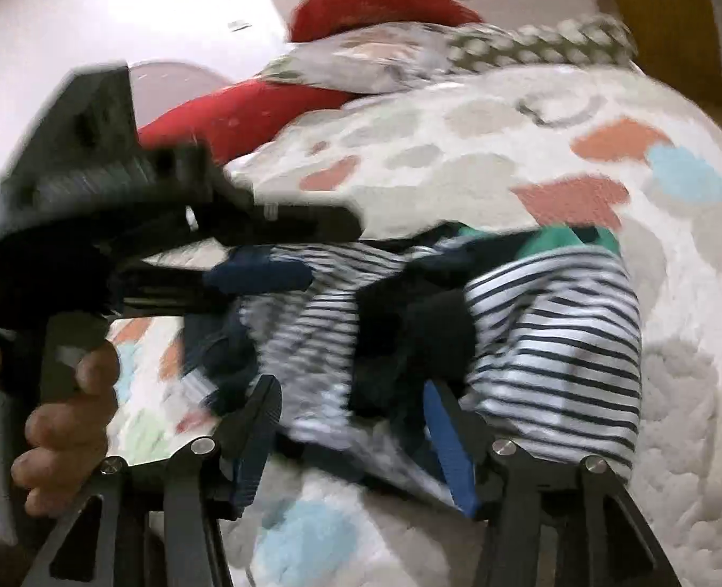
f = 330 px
Q: Find out if the spot at pixel (435, 509) is farther than 200 millimetres from the camera
1. No
2. Yes
A: 1.
Q: Need depth of the spot at pixel (609, 225) from the camera.
1. 37 millimetres
2. 168 millimetres
3. 61 millimetres
4. 101 millimetres
A: 2.
Q: How far back from the lens is the spot at pixel (227, 347)?
1. 304 millimetres
2. 214 millimetres
A: 2.
Q: Distance from camera: which is greater, the spot at pixel (536, 166) or the spot at pixel (469, 63)?
1. the spot at pixel (469, 63)
2. the spot at pixel (536, 166)
A: 1.
Q: is the camera less than 180 millimetres away from the spot at pixel (482, 116)
1. No
2. Yes
A: 1.
